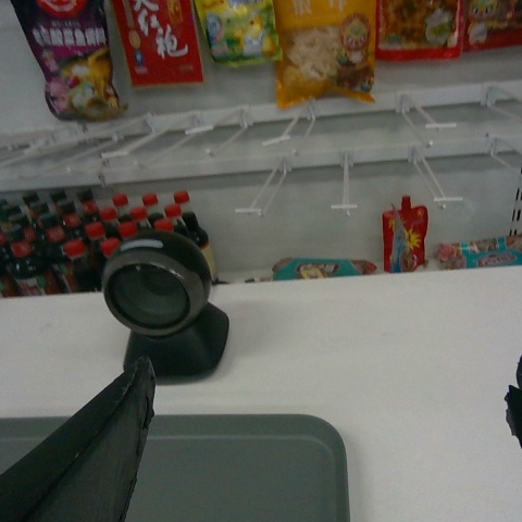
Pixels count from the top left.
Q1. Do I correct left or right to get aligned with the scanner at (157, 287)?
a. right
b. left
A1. b.

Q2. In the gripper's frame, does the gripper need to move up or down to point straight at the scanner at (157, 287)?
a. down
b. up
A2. a.

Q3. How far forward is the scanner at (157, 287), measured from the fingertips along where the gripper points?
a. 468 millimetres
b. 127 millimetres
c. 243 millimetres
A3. c.

